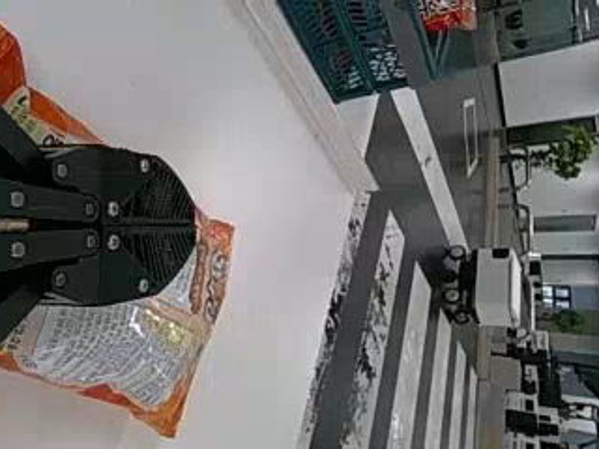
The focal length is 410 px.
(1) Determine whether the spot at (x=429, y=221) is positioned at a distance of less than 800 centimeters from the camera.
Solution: Yes.
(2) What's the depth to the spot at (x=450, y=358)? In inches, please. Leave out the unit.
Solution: 169.3
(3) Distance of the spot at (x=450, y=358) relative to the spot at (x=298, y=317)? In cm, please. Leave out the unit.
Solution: 433.6
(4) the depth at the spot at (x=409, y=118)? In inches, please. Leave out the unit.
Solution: 136.5
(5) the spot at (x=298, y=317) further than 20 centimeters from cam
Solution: Yes.
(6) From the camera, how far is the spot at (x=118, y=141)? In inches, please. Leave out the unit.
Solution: 12.2
